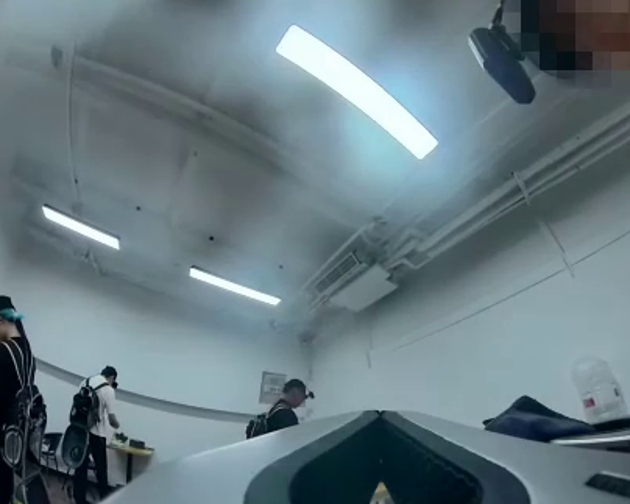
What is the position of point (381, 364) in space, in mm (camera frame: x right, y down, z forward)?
(827, 1490, 2785)

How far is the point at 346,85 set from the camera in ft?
4.417

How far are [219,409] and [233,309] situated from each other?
1.755 m

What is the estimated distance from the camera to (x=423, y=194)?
252.9 cm

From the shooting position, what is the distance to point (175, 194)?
113.52 inches

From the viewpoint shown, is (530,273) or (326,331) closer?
(530,273)

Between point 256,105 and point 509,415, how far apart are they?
2630 millimetres

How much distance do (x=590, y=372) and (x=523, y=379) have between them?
24.54 inches

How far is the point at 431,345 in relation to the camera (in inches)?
87.57

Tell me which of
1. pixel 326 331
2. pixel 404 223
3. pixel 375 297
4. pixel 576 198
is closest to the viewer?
pixel 576 198

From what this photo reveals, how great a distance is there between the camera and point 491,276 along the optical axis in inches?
74.74

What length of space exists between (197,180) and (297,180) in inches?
45.58

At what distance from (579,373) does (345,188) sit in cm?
268.9

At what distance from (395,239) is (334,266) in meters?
0.865

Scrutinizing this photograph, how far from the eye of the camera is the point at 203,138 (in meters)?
2.248

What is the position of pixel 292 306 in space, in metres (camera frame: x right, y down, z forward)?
(-0.428, 0.970, 4.252)

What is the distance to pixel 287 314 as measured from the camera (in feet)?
14.497

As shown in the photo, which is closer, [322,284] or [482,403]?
[482,403]

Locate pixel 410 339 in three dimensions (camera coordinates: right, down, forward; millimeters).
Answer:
(1127, 1052, 2523)

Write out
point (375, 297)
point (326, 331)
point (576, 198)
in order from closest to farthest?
point (576, 198) < point (375, 297) < point (326, 331)

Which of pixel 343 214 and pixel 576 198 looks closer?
pixel 576 198

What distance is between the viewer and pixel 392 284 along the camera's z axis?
284.5cm

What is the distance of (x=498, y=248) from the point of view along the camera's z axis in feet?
6.419
